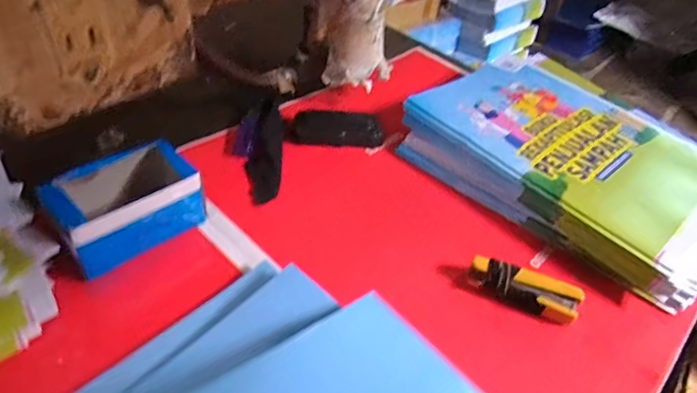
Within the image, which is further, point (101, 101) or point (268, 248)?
point (268, 248)

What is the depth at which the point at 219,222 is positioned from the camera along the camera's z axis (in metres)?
0.48

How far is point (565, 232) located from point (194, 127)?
427 mm

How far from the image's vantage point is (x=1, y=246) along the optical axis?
366mm

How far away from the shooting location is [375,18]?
1.907ft

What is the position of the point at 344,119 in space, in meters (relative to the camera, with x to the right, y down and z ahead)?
(-0.004, -0.092, 0.588)

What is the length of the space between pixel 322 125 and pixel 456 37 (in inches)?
61.44

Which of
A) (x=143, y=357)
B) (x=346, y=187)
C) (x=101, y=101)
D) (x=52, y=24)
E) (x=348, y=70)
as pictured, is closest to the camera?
(x=52, y=24)

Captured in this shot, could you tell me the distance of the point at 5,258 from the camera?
366 mm

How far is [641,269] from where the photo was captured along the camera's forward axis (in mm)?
449

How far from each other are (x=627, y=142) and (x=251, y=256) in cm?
45.6

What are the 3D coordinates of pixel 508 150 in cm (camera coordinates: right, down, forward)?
(17.6, -5.0, 54.5)

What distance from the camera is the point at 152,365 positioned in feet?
1.22

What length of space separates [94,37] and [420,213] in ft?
1.13

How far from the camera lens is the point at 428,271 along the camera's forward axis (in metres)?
0.47

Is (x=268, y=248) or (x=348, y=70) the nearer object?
(x=268, y=248)

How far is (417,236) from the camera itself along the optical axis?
1.645ft

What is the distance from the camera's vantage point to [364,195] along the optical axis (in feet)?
1.77

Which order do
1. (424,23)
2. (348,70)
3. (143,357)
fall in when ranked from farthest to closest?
(424,23) > (348,70) > (143,357)

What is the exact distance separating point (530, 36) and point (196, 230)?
2.07 m

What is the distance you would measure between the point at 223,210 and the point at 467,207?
25.7cm

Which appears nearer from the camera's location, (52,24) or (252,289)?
(52,24)

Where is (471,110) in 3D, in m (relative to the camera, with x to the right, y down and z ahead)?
(0.148, -0.103, 0.595)
